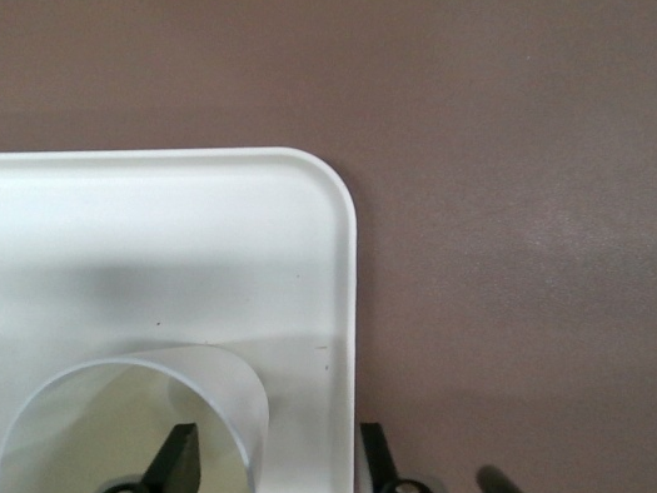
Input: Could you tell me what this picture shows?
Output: A white tray with rounded corners lies on a brown surface, with a white round container on it and dark gripper parts showing along the bottom edge.
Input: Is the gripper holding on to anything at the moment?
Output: I can't tell for sure, because the dark gripper parts are cut off at the bottom edge and one overlaps the white round container.
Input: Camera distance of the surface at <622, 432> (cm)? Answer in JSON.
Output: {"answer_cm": 20.5}
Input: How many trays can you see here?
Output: There is one tray in view.
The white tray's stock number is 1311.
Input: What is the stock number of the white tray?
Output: The white tray's stock number is 1311.
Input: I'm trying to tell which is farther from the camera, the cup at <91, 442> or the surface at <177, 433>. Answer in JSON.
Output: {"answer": "cup at <91, 442>"}
